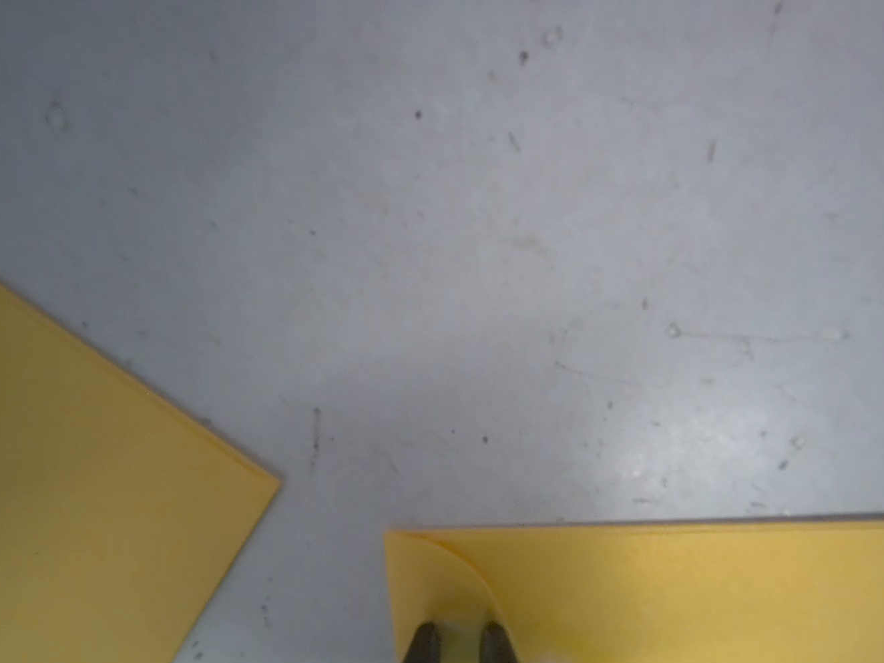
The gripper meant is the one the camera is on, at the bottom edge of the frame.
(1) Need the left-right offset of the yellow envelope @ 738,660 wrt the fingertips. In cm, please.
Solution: 5.8cm to the right, more or less.
